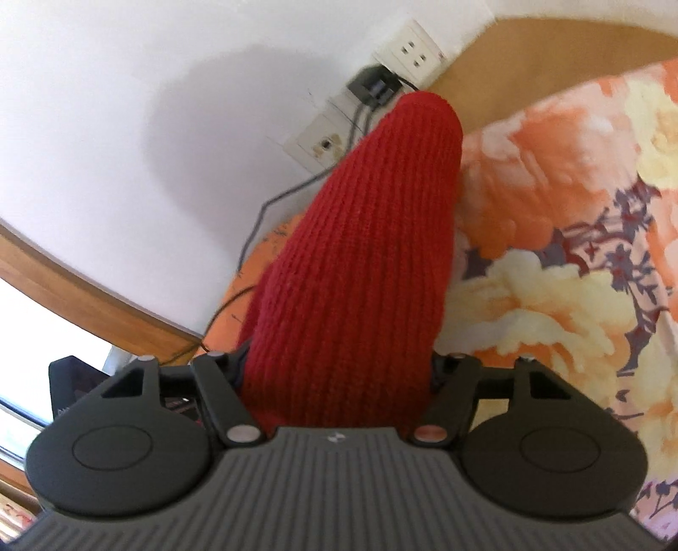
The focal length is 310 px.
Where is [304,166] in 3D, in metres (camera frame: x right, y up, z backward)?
(-0.047, 0.137, -0.422)

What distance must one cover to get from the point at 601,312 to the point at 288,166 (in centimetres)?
39.5

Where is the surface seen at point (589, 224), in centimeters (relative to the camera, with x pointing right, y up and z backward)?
(16.9, 2.8, -16.3)

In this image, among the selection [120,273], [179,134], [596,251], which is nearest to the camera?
[596,251]

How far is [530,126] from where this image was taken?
0.222 meters

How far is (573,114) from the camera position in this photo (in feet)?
0.633

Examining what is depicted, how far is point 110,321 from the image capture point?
0.434 m

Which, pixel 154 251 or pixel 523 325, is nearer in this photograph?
pixel 523 325

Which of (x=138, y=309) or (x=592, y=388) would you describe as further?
(x=138, y=309)

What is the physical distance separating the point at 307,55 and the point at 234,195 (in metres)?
0.215

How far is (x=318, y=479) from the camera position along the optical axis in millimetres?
45

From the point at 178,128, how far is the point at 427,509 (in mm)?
431

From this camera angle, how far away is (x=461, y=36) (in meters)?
0.378

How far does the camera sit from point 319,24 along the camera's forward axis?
1.062ft

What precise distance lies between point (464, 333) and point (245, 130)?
34.9cm

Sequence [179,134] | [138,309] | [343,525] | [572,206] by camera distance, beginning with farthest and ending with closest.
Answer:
[138,309] > [179,134] > [572,206] > [343,525]

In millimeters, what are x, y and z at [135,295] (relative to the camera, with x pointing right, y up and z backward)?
(-327, -48, -433)

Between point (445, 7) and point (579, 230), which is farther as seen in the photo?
point (445, 7)

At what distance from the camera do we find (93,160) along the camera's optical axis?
12.33 inches

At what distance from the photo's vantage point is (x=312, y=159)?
1.377ft

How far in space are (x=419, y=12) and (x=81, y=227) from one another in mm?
590

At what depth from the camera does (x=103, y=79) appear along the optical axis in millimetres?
264

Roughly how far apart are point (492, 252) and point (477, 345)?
0.070m
